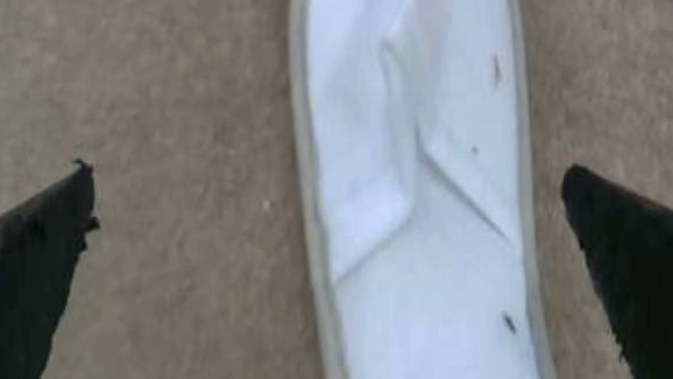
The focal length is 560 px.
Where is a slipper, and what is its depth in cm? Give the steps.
Pixel: (410, 103)
Edges: (305, 226), (531, 196)
Apparent size = sqrt((531 - 305)**2 + (226 - 196)**2) = 228 px
Real size ~ 9.2 cm
Depth = focal length * real size / apparent size = 560 * 9.2 / 228 = 22.6 cm
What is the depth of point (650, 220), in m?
0.097
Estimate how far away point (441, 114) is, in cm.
22.4
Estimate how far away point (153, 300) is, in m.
0.222
